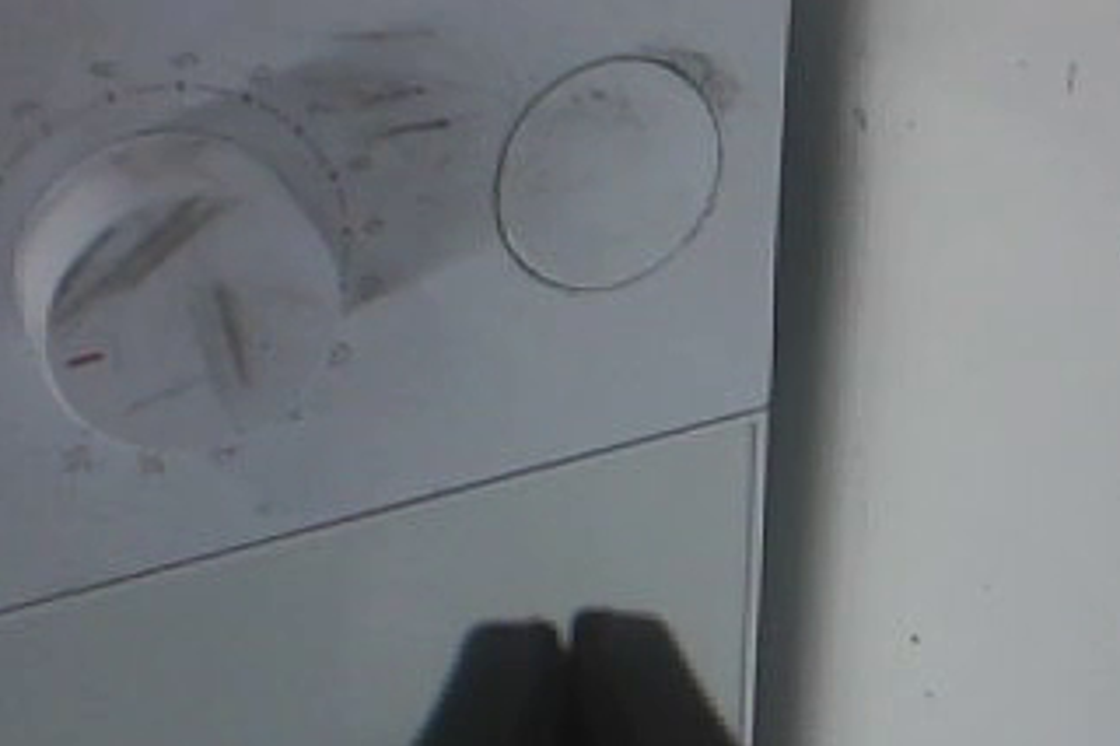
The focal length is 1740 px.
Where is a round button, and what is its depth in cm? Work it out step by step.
Position in the image: (607, 176)
Endpoints: (521, 261), (694, 87)
Size in pixels = sqrt((694 - 521)**2 + (261 - 87)**2) = 245 px
Physical size ~ 3.4 cm
Distance from the camera = focal length * physical size / size in pixels = 1740 * 3.4 / 245 = 24.1 cm
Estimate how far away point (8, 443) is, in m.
0.223
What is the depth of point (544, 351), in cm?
25.2
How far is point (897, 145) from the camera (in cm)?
26.0
